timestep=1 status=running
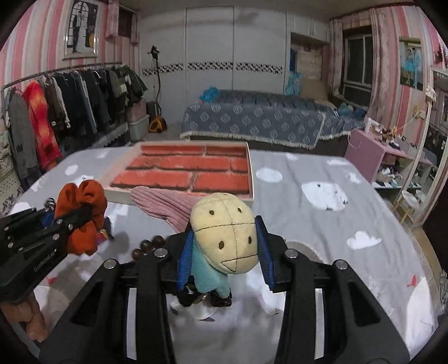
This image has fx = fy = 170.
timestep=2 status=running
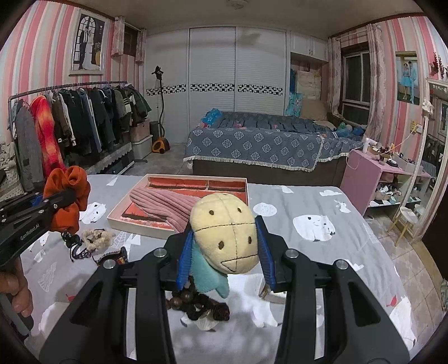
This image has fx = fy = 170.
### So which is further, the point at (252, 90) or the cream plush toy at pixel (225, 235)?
The point at (252, 90).

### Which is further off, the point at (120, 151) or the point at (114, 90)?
The point at (120, 151).

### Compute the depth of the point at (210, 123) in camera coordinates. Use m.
2.5 m.

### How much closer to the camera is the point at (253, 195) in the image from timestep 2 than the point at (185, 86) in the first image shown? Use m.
2.5 m.

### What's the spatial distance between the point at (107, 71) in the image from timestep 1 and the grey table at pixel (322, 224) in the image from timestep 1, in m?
2.4 m.

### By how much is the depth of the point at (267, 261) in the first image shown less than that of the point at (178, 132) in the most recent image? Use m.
3.4 m.

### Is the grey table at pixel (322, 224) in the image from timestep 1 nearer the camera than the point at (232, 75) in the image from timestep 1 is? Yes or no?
Yes.

